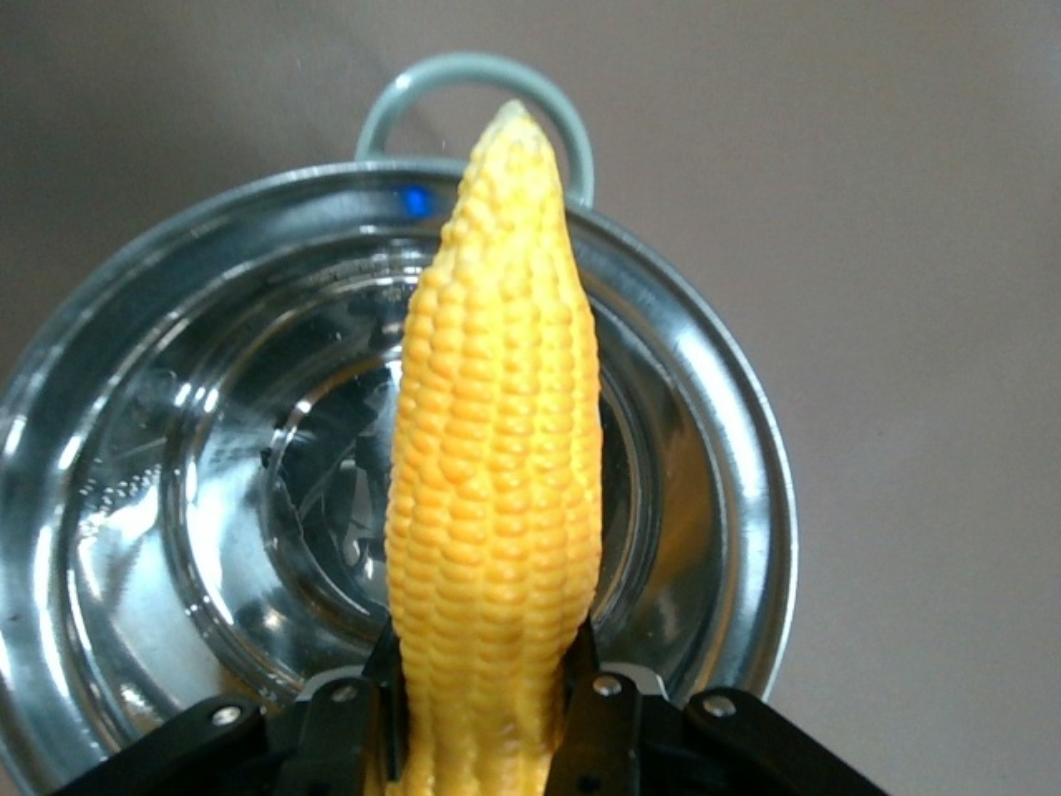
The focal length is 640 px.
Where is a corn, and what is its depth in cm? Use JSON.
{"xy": [499, 463], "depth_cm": 12.0}
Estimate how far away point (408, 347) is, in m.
0.12
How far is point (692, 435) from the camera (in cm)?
20.7
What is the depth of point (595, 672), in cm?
12.2
